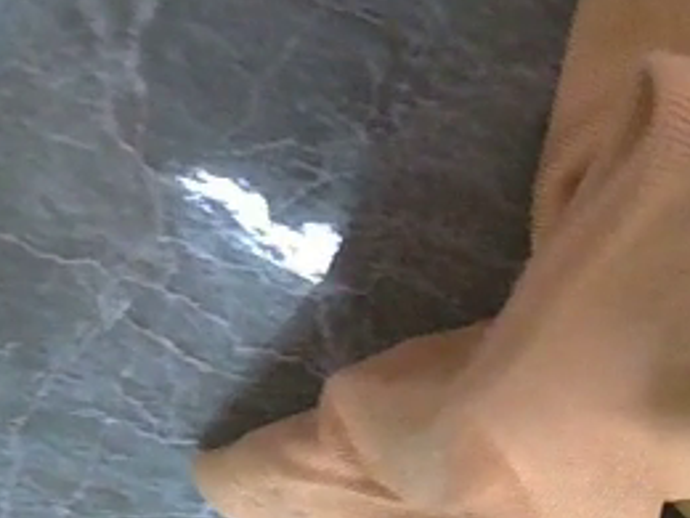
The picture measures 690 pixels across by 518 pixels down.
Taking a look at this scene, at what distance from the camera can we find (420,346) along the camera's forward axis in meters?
0.111

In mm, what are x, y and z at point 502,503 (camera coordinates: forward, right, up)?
(114, 17, -26)

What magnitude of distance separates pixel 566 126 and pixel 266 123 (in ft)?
0.093

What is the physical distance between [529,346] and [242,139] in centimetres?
3.5

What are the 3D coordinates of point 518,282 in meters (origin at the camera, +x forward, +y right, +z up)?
(0.104, 0.017, -0.002)

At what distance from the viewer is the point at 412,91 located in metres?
0.098

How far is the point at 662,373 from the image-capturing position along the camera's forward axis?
0.347 ft

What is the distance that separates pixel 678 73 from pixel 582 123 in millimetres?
10

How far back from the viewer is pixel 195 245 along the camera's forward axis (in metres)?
0.107

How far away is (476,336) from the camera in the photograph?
10.9 cm

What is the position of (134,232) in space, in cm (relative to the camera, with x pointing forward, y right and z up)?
(10.6, -2.2, 0.3)

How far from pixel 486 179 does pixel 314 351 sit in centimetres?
2.7

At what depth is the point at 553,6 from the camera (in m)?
0.094

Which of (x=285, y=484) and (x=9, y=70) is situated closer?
(x=9, y=70)

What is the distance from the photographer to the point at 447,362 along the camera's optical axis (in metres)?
0.109

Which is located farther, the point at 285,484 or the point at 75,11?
the point at 285,484

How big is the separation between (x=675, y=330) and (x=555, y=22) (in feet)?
0.106

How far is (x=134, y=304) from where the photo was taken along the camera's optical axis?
0.110 m

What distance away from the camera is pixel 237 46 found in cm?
9.6

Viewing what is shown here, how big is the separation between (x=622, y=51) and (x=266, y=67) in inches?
1.28
